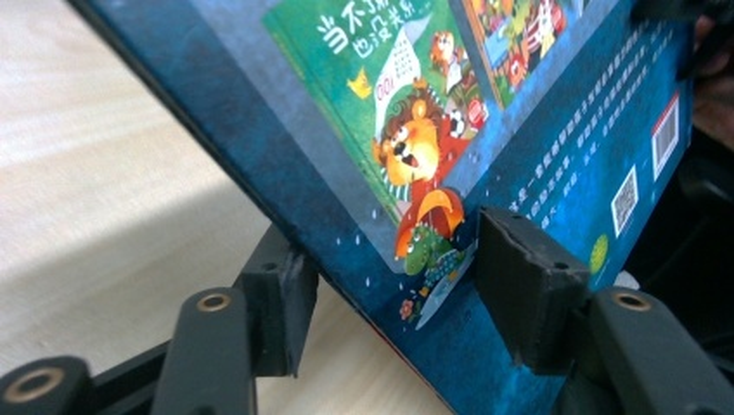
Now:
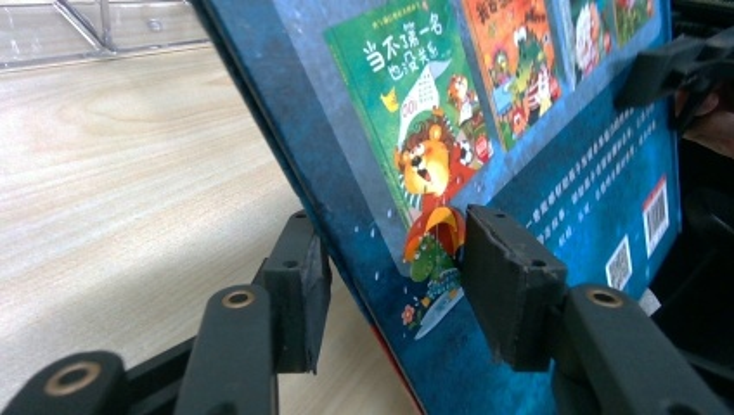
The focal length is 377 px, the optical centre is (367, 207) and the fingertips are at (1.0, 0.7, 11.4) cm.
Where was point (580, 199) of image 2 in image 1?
[586, 140]
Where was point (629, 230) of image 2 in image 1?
[637, 160]
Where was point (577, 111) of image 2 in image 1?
[584, 41]
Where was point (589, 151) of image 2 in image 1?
[597, 84]
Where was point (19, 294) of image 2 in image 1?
out of view
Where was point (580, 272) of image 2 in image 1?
[586, 215]
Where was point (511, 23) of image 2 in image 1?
out of view
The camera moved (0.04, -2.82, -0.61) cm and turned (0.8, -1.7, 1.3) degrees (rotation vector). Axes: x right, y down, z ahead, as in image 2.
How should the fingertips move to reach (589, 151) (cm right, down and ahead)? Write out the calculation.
Match in image 1: (597, 84)
Lens distortion: small
Without the rotation = (597, 84) rotated by (-0.8, 1.7, -1.3) degrees = (609, 82)
Disparity in y = 82 - 151 = -69 px
Pixels from centre = 82 - 207 = -125 px
Depth = (focal length * move down - pixels from centre * move ahead) / disparity = (377 * (-2.82) - (-125) * (-0.61)) / (-69) = (-1063.14 - 76.25) / (-69) = -1139.39 / (-69) = 16.5 cm
Right of the camera = (x - centre x) * depth / focal length = (589 - 367) * 16.5 / 377 = 9.7 cm
Down from the camera = (y - centre y) * depth / focal length = (151 - 207) * 16.5 / 377 = -2.5 cm
Offset = (right, down, depth) - fingertips = (9.7, -2.5, 16.5) - (1.0, 0.7, 11.4) = (8.7, -3.2, 5.1) cm
Between the fingers? no
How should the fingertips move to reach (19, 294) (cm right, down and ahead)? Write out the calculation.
Match in image 1: out of view, so can't triangulate
Depth by eye ~ 13.1 cm
Right of the camera = (x - centre x) * depth / focal length = (19 - 367) * 13.1 / 377 = -12.1 cm
Down from the camera = (y - centre y) * depth / focal length = (294 - 207) * 13.1 / 377 = 3.0 cm
Offset = (right, down, depth) - fingertips = (-12.1, 3.0, 13.1) - (1.0, 0.7, 11.4) = (-13.1, 2.3, 1.7) cm
Between the fingers? no
